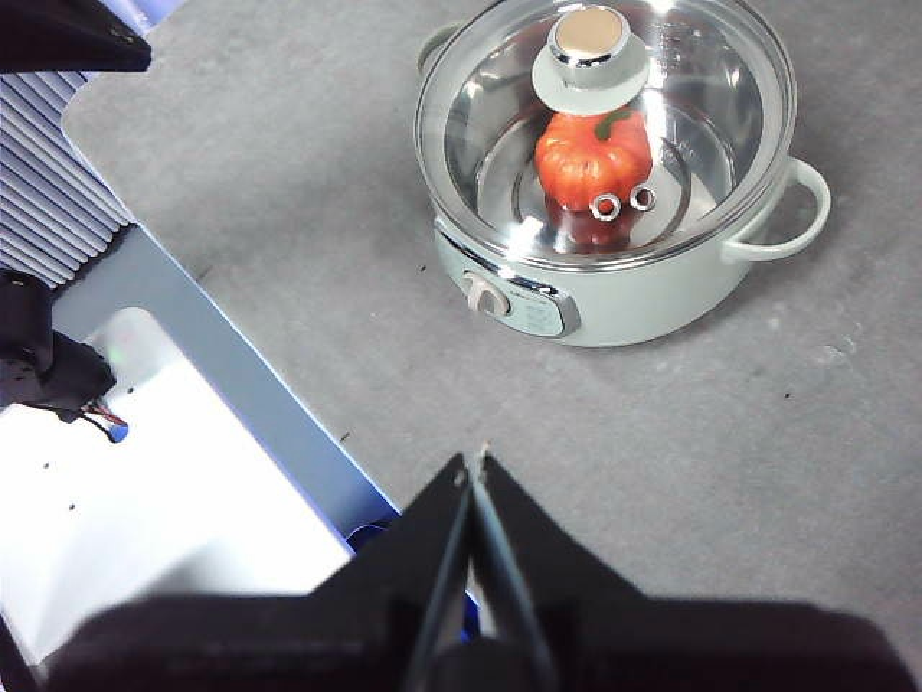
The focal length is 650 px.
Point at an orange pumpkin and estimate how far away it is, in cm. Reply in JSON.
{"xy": [591, 157], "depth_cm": 43.5}
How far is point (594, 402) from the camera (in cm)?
48.4
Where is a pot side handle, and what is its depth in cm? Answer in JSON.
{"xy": [801, 173], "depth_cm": 39.3}
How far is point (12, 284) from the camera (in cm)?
49.4
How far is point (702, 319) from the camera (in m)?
0.492
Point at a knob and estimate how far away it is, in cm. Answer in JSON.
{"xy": [484, 299], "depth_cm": 43.7}
